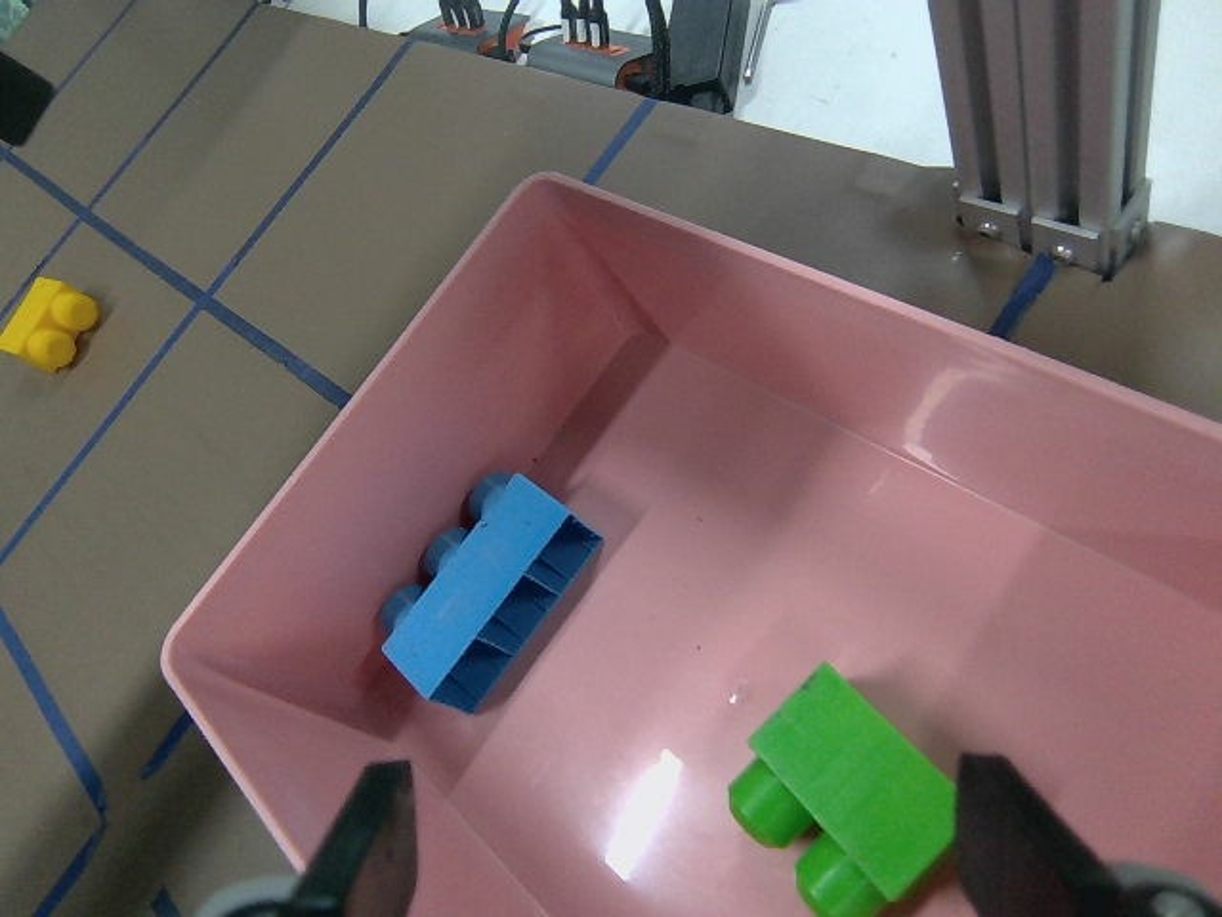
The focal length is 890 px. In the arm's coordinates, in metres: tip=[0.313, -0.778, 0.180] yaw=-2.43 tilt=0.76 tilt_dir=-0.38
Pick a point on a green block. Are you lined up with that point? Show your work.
Green block: pixel (833, 765)
Going straight down, the gripper lands at: (845, 864)
Offset right in the picture ~ 0.001 m
Offset up in the picture ~ 0.028 m
Picture right, in the arm's axes = (cos(yaw), sin(yaw)) = (cos(-2.43), sin(-2.43)) = (-0.757, -0.653)
Picture up, in the arm's axes = (-sin(yaw), cos(yaw)) = (0.653, -0.757)
Move = offset right * picture right + offset up * picture up = 0.001 * (-0.757, -0.653) + 0.028 * (0.653, -0.757) = (0.018, -0.022) m
Goal = tip + move = (0.313, -0.778) + (0.018, -0.022) = (0.331, -0.800) m
Length of the move = sqrt(0.018**2 + (-0.022)**2) = 0.028 m
Lined up (within 0.02 m)? 0.028 >= 0.02, so no
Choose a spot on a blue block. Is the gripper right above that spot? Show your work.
Blue block: pixel (503, 574)
Going straight down, the gripper lands at: (845, 864)
Offset right in the picture ~ -0.122 m
Offset up in the picture ~ 0.117 m
Picture right, in the arm's axes = (cos(yaw), sin(yaw)) = (cos(-2.43), sin(-2.43)) = (-0.757, -0.653)
Picture up, in the arm's axes = (-sin(yaw), cos(yaw)) = (0.653, -0.757)
Move = offset right * picture right + offset up * picture up = -0.122 * (-0.757, -0.653) + 0.117 * (0.653, -0.757) = (0.169, -0.009) m
Goal = tip + move = (0.313, -0.778) + (0.169, -0.009) = (0.482, -0.787) m
Length of the move = sqrt(0.169**2 + (-0.009)**2) = 0.169 m
Lined up (within 0.02 m)? 0.169 >= 0.02, so no
